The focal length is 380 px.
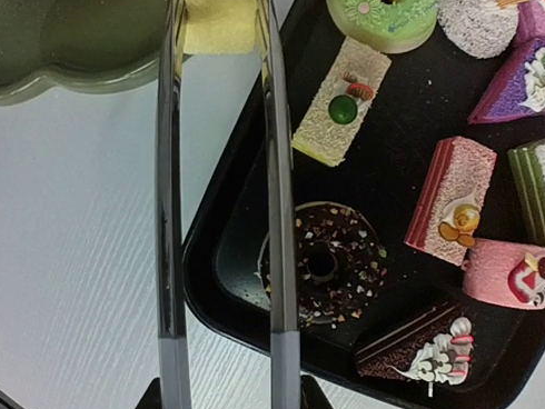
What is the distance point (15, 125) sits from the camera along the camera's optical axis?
0.23 meters

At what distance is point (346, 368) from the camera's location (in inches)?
8.27

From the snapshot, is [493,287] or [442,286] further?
[442,286]

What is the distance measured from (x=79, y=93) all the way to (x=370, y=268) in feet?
0.69

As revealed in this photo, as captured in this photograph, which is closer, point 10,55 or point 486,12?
point 486,12

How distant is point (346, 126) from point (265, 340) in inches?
4.93

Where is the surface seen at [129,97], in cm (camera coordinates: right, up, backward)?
(-9.0, 6.9, -22.5)

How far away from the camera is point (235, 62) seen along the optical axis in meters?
0.22

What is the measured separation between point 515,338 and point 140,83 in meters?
0.30

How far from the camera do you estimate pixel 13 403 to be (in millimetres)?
238

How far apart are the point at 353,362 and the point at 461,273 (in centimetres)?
8.7

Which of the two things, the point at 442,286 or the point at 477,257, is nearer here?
the point at 477,257

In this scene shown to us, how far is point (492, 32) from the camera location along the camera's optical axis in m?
0.19

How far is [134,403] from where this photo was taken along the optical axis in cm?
23.3

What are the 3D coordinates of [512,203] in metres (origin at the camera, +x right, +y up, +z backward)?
(0.158, 0.000, -0.219)

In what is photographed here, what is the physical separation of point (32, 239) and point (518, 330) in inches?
13.60

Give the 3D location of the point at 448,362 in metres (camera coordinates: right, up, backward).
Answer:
(0.099, -0.087, -0.185)

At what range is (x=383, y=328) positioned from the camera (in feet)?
0.73

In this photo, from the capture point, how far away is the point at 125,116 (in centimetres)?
22.5

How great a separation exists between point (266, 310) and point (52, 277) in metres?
0.15

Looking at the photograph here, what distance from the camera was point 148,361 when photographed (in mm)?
231
